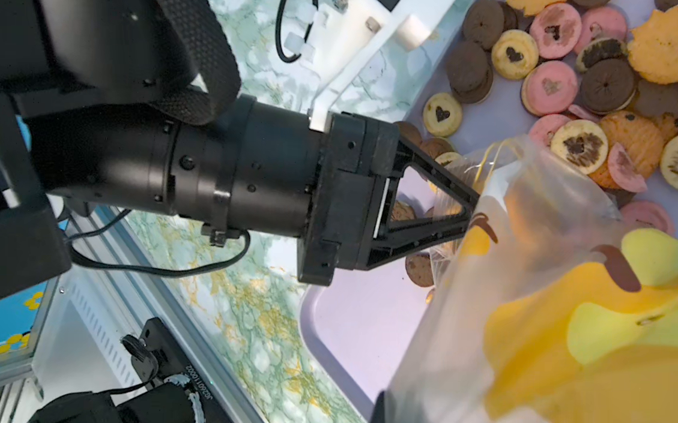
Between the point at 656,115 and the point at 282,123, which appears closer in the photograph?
the point at 282,123

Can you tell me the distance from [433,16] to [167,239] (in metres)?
0.42

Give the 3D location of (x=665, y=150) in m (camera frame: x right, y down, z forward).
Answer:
(0.186, -0.032, 0.207)

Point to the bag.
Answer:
(628, 363)

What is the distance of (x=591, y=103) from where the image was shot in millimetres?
225

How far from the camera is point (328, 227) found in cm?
16.3

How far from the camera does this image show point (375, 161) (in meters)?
0.16

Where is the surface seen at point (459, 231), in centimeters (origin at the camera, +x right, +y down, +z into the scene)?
(6.7, 1.0, 21.3)

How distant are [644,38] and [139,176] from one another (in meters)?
0.27

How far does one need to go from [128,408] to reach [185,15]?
0.41m

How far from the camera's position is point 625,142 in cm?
21.2

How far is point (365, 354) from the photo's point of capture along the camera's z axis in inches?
13.44

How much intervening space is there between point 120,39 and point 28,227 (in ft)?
0.22

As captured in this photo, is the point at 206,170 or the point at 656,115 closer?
the point at 206,170

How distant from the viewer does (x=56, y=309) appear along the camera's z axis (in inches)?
26.06

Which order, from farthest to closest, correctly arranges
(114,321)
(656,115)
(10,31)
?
(114,321) > (656,115) > (10,31)

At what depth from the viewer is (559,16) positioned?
0.23 meters

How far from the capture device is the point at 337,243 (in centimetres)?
16.7
